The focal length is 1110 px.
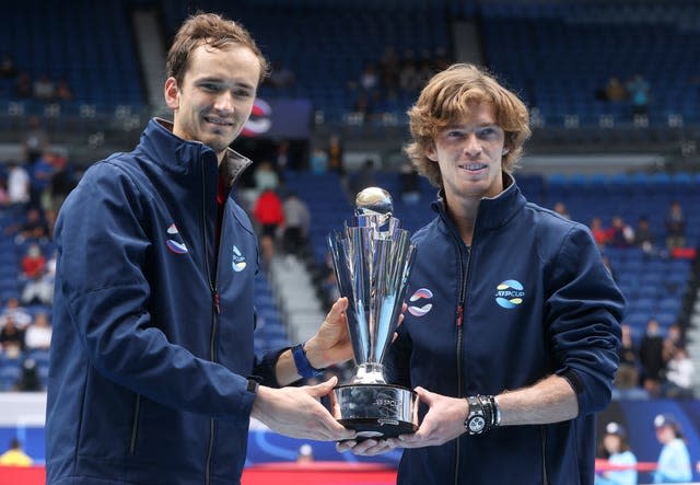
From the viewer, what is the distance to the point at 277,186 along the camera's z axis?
55.2ft

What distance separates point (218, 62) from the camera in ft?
9.81

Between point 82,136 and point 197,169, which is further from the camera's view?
point 82,136

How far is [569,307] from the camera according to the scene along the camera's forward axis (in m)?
2.92

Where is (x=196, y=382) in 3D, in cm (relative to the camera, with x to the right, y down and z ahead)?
(-37, 33, 264)

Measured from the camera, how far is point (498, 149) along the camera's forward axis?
123 inches

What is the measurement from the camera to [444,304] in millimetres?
3078

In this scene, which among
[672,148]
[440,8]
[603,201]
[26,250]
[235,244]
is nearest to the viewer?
[235,244]

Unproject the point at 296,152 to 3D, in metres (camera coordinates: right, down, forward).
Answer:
(-0.91, -1.53, 18.97)

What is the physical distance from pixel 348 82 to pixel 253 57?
1845 centimetres

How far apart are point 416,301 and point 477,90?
2.02 ft

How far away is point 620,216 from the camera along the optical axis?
16.9 meters

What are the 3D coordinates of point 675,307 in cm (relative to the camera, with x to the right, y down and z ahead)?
(420, 83, 1435)

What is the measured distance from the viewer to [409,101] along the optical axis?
68.9 feet

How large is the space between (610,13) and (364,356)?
23.3m

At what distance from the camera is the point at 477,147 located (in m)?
3.07

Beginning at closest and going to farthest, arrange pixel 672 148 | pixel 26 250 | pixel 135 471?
pixel 135 471 → pixel 26 250 → pixel 672 148

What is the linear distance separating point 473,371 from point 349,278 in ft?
1.37

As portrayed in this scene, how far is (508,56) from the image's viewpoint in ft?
74.8

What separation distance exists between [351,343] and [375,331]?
130mm

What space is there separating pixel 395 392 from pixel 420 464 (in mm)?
412

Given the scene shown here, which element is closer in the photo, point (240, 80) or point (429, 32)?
point (240, 80)

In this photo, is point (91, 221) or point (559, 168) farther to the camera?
point (559, 168)
